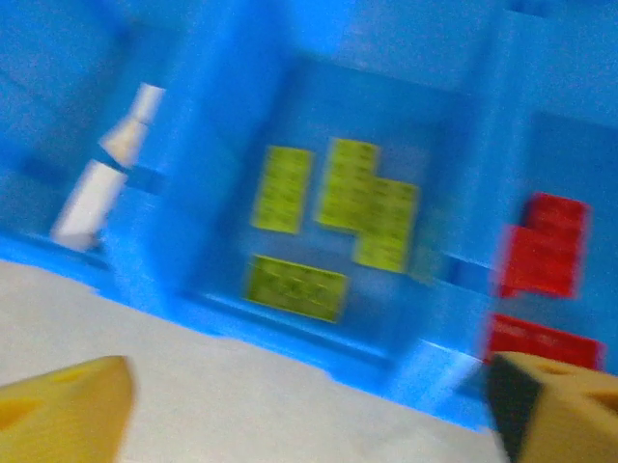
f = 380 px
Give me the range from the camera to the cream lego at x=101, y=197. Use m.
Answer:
0.274m
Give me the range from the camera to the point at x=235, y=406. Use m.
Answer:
0.261m
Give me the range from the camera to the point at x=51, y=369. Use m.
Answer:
0.279m
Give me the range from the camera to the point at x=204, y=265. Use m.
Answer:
0.247m
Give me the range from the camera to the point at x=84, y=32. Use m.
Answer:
0.291m
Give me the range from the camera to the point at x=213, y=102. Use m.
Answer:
0.203m
